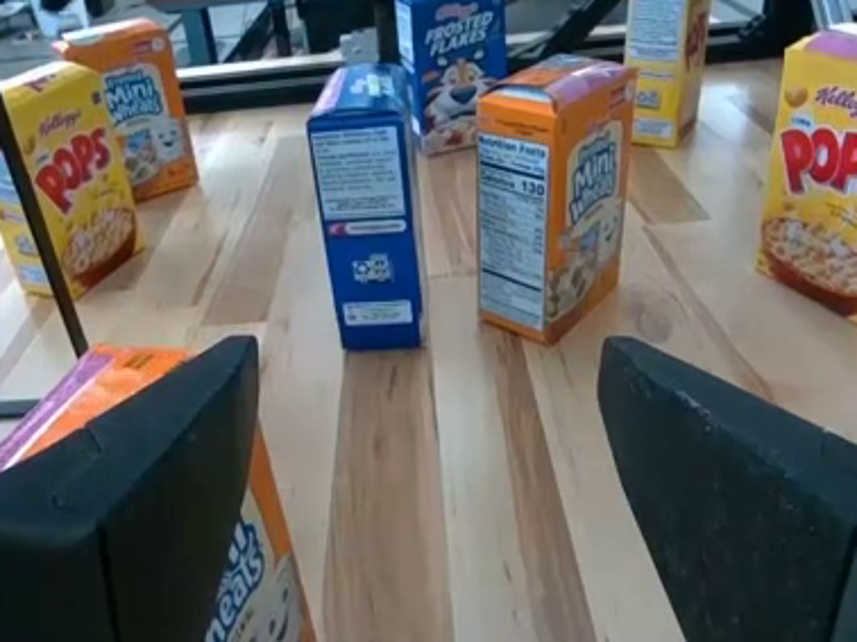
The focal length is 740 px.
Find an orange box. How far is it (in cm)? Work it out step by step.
Location: (123, 48)
Endpoints: (103, 25), (187, 184)
Size in the image = sqrt((187 - 103)**2 + (184 - 25)**2) = 180 px
True size ~ 13.2 cm
Depth = focal length * true size / size in the image = 740 * 13.2 / 180 = 54.3 cm
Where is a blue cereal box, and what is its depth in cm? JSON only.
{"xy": [450, 12], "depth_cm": 53.9}
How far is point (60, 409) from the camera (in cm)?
16.0
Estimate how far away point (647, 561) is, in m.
0.251
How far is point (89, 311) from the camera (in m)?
0.435
